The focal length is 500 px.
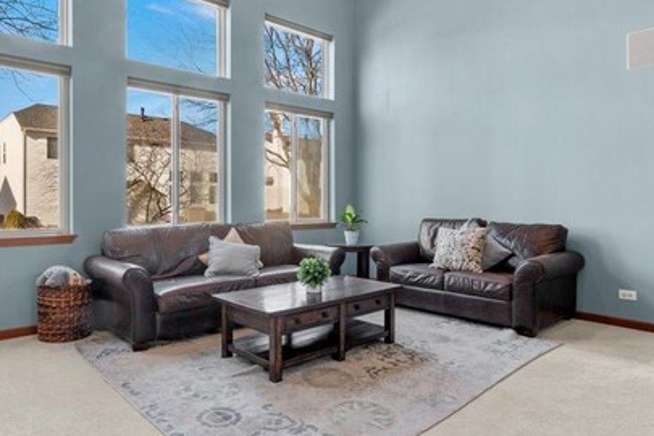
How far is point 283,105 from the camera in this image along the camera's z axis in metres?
6.11

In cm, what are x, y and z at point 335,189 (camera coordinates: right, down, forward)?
(9, -39, 676)

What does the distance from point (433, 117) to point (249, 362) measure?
3.88 m

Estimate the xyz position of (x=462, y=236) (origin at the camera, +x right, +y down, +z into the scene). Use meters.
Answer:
(1.30, 0.17, 5.02)

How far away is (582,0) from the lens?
4.94m

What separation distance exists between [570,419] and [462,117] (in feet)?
12.4

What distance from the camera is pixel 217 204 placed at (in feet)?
18.0

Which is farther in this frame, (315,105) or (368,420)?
(315,105)

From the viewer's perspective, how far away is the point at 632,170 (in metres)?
4.73

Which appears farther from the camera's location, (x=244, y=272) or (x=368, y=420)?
(x=244, y=272)

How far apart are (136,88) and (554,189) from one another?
14.0 ft

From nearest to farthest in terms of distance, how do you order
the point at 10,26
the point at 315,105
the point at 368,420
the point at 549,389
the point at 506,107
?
the point at 368,420 → the point at 549,389 → the point at 10,26 → the point at 506,107 → the point at 315,105

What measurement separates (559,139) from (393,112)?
2.05 meters

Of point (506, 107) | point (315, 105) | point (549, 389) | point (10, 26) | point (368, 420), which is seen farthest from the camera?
point (315, 105)

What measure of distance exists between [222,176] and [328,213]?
1.83m

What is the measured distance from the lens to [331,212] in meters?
6.81

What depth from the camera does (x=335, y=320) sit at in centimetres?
343

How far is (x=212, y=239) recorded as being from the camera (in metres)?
4.66

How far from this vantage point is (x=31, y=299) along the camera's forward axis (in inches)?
157

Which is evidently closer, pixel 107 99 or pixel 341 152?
pixel 107 99

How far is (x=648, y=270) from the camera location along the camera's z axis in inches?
185

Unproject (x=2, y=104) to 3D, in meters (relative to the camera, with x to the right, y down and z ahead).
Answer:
(-2.74, -0.96, 3.92)

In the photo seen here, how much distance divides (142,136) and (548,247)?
159 inches
